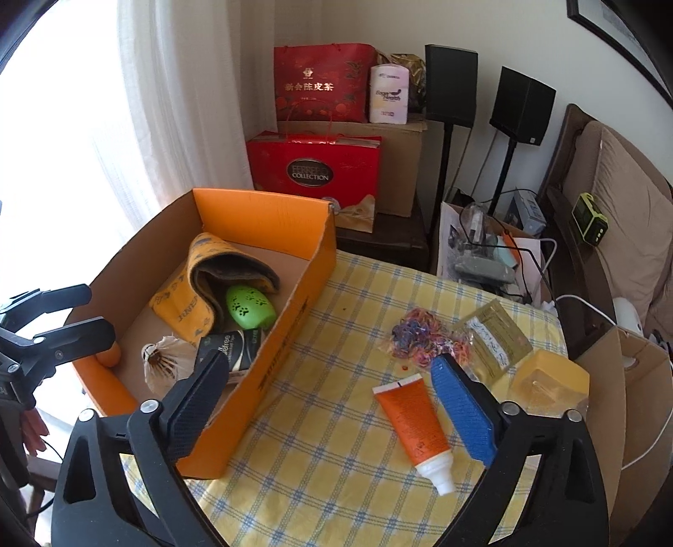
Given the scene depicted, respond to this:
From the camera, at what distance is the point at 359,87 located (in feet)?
1.562

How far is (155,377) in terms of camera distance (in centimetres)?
20.7

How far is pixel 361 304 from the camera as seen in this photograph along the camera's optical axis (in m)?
0.307

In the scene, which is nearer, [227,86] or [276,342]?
[276,342]

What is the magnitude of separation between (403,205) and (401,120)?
24.3 centimetres

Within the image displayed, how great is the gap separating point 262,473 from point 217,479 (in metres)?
0.046

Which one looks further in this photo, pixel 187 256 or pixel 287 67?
pixel 287 67

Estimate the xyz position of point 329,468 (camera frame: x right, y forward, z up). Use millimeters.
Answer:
(-1, 186, -169)

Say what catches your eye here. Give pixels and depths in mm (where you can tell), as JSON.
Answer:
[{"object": "gold sachet", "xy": [498, 336], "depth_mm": 260}, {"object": "orange tube", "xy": [412, 424], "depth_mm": 190}, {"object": "checked desk", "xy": [337, 420], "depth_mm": 218}, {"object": "yellow block", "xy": [551, 382]}]

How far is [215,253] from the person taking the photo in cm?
25.2

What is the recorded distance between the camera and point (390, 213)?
71.9cm

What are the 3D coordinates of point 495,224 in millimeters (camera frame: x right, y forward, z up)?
(463, 606, 152)

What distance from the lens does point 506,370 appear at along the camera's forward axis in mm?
234

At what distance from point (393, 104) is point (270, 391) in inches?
25.75

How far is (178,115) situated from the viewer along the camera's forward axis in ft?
1.091

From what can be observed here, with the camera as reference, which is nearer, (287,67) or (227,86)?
(227,86)

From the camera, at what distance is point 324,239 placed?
253 millimetres

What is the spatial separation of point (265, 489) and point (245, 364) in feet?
0.402
